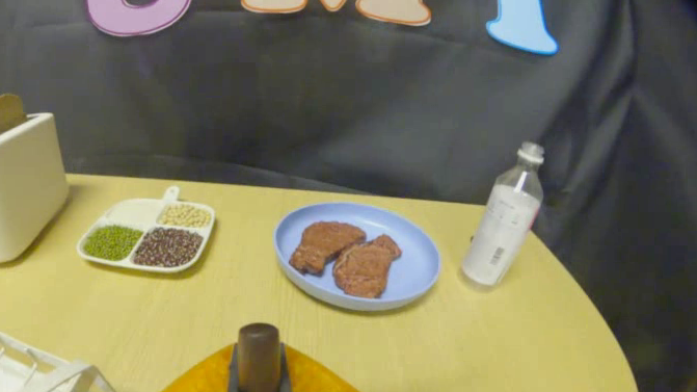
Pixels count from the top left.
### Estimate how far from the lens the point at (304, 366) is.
11.6 cm

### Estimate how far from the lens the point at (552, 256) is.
45.6 cm

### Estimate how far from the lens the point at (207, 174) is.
66.4 cm

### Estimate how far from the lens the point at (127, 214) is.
39.7 cm

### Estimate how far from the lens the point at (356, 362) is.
26.5 cm

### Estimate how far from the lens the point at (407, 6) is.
54.8 cm

